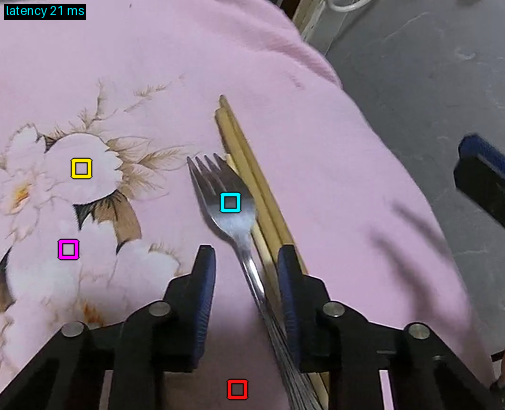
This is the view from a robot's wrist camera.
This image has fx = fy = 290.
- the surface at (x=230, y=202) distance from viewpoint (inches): 5.8
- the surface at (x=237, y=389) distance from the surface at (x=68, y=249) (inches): 3.8
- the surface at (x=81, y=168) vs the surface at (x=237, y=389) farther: surface at (x=81, y=168)
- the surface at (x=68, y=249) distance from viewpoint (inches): 4.4
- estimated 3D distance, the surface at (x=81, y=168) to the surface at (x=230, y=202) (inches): 3.3
